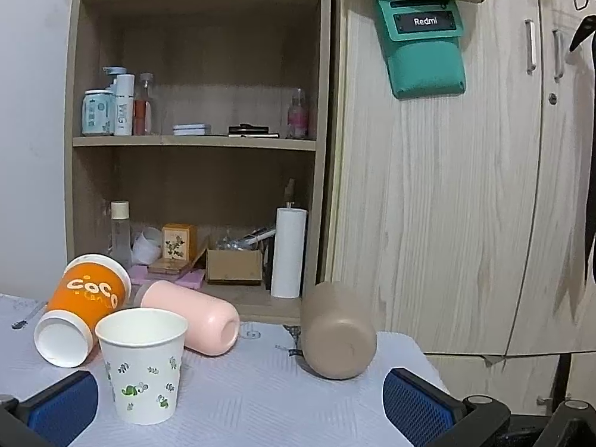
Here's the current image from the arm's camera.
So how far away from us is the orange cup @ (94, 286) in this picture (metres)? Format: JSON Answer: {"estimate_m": 0.48}
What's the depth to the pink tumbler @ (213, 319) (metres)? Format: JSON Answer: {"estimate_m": 0.47}
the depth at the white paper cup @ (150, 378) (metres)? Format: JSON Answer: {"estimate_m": 0.34}
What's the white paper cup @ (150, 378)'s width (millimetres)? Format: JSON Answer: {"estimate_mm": 63}
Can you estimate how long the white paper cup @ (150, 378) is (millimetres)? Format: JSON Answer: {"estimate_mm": 101}
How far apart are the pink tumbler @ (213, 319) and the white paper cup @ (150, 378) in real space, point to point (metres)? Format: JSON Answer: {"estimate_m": 0.14}
